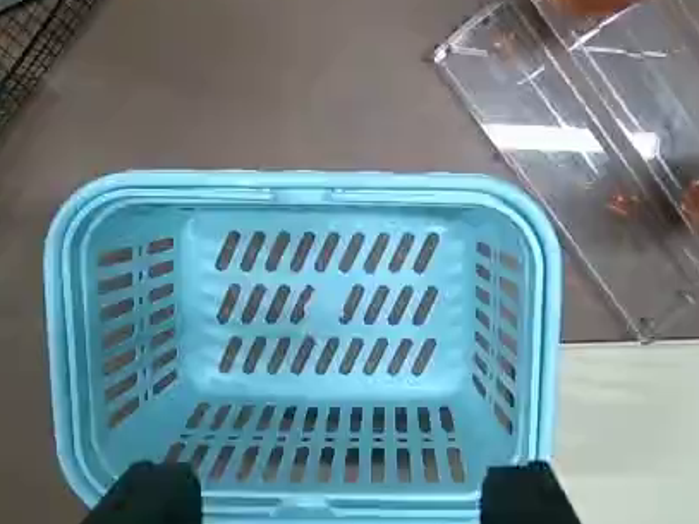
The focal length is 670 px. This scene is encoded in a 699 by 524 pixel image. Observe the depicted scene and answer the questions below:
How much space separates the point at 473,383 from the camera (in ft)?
1.868

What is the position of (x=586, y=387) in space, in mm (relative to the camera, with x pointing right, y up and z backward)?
(216, -114, -592)

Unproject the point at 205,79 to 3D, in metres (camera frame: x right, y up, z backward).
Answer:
(-0.123, 0.156, -0.580)

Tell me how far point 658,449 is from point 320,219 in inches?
14.81

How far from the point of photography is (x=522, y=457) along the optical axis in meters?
0.430

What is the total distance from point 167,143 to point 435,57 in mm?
243

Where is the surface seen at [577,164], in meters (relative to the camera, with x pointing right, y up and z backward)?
(0.199, 0.085, -0.569)

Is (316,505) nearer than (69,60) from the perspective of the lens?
Yes

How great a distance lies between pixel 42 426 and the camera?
629mm

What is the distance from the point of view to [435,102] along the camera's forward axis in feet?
1.872

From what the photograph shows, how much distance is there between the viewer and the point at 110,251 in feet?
1.525

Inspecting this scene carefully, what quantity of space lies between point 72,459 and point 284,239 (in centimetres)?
24.6

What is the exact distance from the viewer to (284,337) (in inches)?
23.67

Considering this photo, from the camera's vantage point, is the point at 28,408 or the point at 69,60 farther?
the point at 28,408

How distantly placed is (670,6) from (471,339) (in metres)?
0.331

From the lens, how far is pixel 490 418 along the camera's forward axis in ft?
1.652

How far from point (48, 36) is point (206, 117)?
0.150m

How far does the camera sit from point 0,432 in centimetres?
63.1

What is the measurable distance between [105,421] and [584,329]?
40.2cm

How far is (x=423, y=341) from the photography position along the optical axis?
1.950ft

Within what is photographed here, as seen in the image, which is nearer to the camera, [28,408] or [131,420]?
[131,420]

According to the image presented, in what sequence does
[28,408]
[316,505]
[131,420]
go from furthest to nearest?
1. [28,408]
2. [131,420]
3. [316,505]

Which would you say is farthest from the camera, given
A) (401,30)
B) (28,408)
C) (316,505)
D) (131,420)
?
(28,408)
